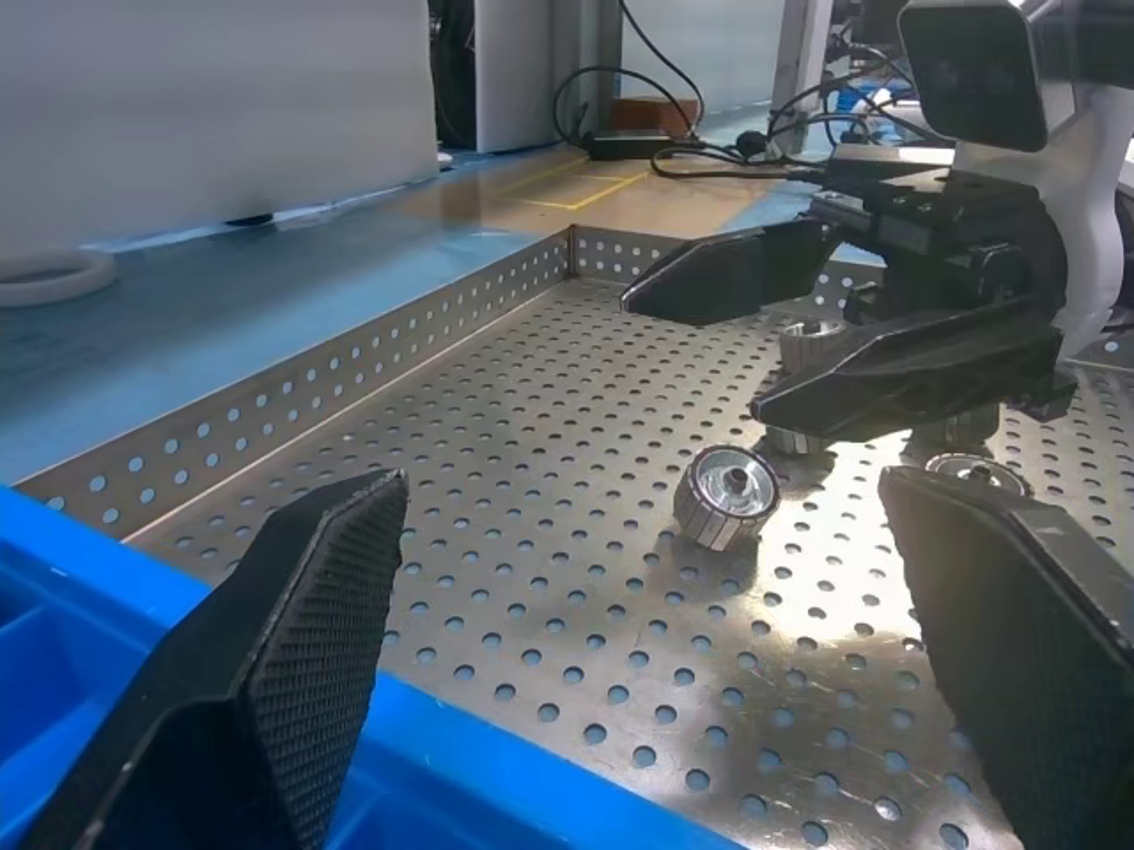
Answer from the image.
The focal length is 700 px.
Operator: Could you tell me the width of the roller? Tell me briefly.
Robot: Just about 3.4 cm.
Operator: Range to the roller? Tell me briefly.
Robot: Around 25.5 cm.
